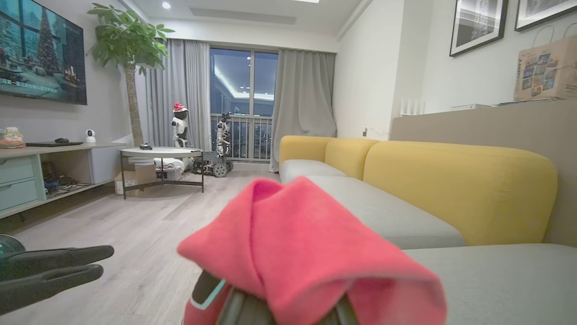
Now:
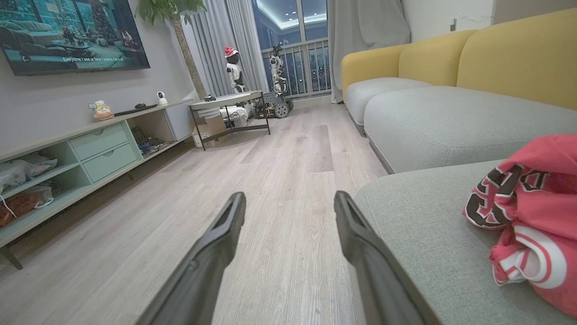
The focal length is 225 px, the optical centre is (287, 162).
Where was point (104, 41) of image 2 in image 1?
[43, 70]
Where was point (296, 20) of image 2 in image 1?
[249, 95]
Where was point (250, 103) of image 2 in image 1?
[189, 157]
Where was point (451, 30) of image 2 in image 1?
[363, 135]
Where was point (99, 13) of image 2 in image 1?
[47, 44]
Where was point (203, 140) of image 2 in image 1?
[126, 187]
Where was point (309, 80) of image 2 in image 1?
[251, 147]
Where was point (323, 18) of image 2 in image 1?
[272, 99]
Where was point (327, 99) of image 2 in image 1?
[266, 167]
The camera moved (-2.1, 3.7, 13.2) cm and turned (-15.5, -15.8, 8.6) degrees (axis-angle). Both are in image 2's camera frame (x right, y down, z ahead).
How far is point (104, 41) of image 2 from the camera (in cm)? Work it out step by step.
Same point in image 1: (43, 70)
Lens distortion: too large to triangulate
Depth: about 181.1 cm
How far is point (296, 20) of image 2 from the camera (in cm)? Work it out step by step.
Same point in image 1: (249, 95)
Lens distortion: small
Corrected for the turn = (249, 95) rotated by (15.5, 15.8, -8.6) degrees = (295, 25)
Shift in y = 25 - 20 = 5 px, too small to triangulate
Depth: about 350.4 cm
